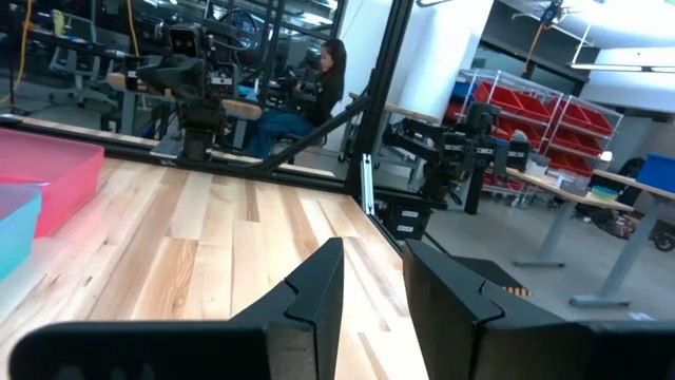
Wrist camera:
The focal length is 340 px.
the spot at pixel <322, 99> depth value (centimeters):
236.0
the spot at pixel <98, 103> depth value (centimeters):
334.0
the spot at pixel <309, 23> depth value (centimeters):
369.0
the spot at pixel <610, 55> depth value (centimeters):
458.6
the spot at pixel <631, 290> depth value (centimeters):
299.6
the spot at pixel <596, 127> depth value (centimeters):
422.7
